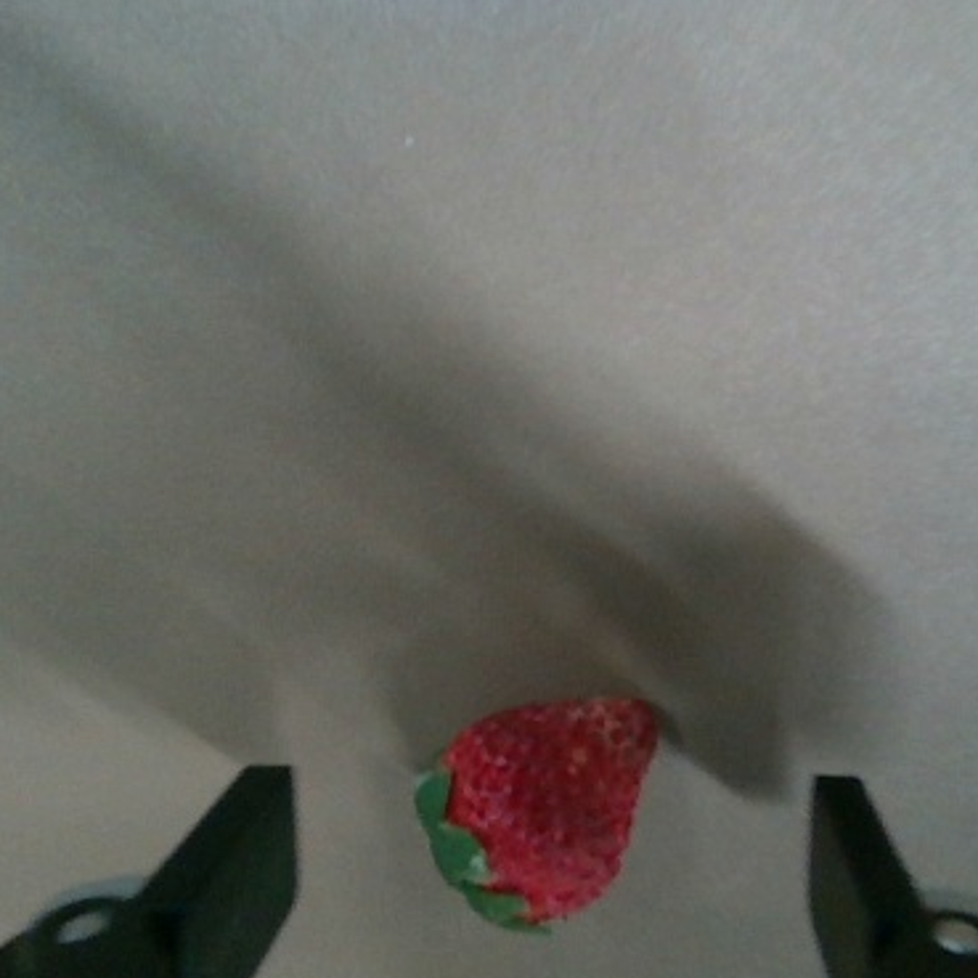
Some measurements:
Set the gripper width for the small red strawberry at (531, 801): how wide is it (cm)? 3.0
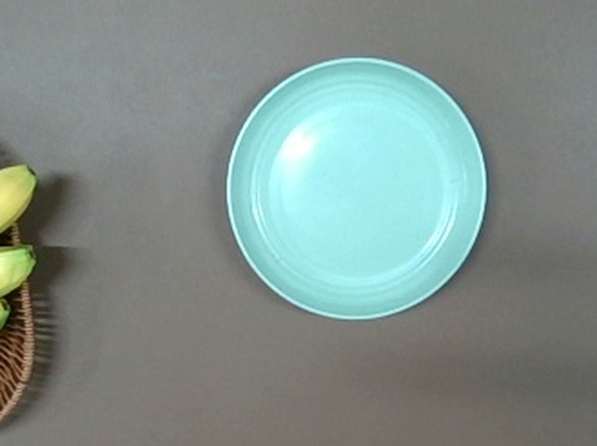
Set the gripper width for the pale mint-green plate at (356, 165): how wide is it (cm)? 19.7
